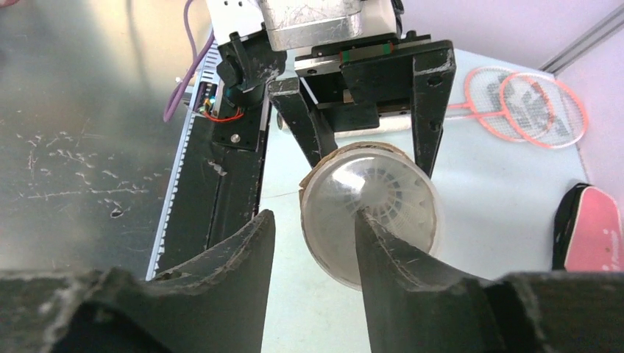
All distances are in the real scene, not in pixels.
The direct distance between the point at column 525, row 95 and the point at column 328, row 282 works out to 64.6 cm.
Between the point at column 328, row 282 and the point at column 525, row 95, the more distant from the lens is the point at column 525, row 95.
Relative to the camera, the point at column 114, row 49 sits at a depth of 52.9 cm.
